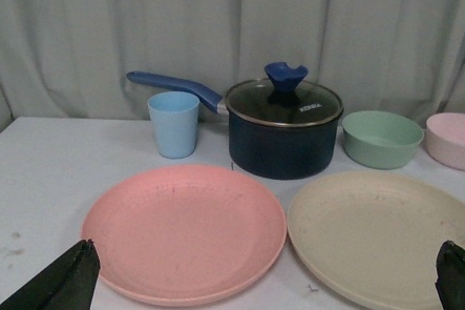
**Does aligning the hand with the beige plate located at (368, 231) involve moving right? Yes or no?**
yes

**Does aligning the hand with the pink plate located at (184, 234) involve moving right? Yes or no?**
no

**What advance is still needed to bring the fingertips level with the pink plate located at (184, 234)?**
Still 29.6 centimetres.

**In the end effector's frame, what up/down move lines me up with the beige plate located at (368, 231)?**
Move the gripper 24.9 centimetres down.

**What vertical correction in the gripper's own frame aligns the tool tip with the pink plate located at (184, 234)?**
The gripper should go 25.0 centimetres down.

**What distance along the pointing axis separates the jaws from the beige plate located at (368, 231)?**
Still 29.9 centimetres.

